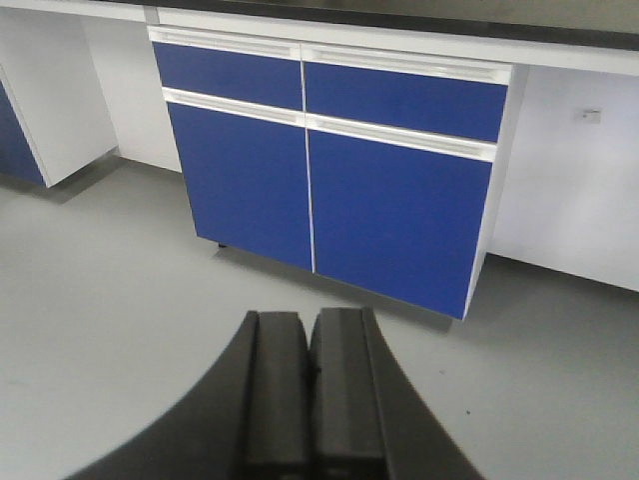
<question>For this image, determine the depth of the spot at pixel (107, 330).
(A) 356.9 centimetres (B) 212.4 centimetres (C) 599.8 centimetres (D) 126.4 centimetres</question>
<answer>(D)</answer>
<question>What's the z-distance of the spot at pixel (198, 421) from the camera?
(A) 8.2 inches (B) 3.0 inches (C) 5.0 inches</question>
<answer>(B)</answer>
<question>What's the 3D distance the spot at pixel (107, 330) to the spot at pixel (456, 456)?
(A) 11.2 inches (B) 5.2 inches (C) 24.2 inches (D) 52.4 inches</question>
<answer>(D)</answer>
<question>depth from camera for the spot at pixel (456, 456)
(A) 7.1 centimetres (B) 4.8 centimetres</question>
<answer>(A)</answer>
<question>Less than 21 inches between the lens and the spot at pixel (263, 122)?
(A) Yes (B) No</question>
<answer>(B)</answer>
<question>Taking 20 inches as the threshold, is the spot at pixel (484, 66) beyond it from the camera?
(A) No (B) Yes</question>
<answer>(B)</answer>
